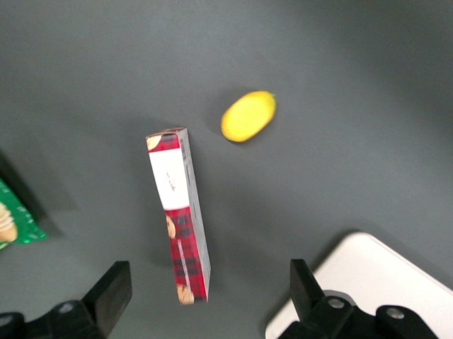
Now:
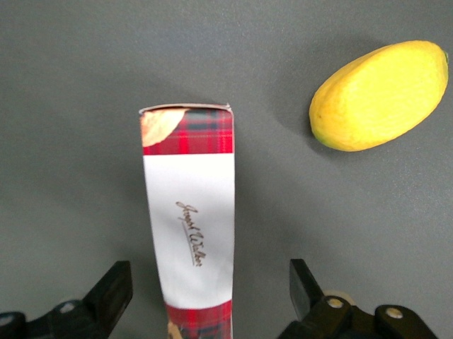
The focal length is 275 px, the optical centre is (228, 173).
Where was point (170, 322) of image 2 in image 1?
[167, 217]
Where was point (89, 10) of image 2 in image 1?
[117, 92]
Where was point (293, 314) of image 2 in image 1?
[236, 229]
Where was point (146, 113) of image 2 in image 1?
[147, 138]
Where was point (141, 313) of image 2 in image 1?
[157, 237]
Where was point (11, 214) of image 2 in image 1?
[88, 192]
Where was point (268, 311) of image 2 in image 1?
[223, 228]
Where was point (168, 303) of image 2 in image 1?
[164, 209]
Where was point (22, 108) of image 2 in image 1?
[90, 139]
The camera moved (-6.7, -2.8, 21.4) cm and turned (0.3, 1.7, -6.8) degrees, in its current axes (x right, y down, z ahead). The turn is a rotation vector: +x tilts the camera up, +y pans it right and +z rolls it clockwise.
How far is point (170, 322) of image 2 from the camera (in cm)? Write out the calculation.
In image 1: (167, 217)
Lens distortion: small
Without the rotation = (167, 217) rotated by (-0.3, -1.7, 6.8) degrees = (153, 211)
Shift in y = 211 - 322 = -111 px
Pixels from centre = 211 - 173 = 38 px
Depth = (focal length · move down - pixels from centre · move ahead) / shift = (275 · (-2.8) - 38 · 21.4) / (-111) = (-770 - 813.2) / (-111) = -1583.2 / (-111) = 14.3 cm
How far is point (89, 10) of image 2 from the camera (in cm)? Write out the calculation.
In image 1: (117, 92)
Lens distortion: small
Without the rotation = (117, 92) rotated by (-0.3, -1.7, 6.8) degrees = (118, 79)
Shift in y = 79 - 10 = 69 px
Pixels from centre = 79 - 173 = -94 px
Depth = (focal length · move down - pixels from centre · move ahead) / shift = (275 · (-2.8) - (-94) · 21.4) / 69 = (-770 - (-2011.6)) / 69 = 1241.6 / 69 = 18.0 cm
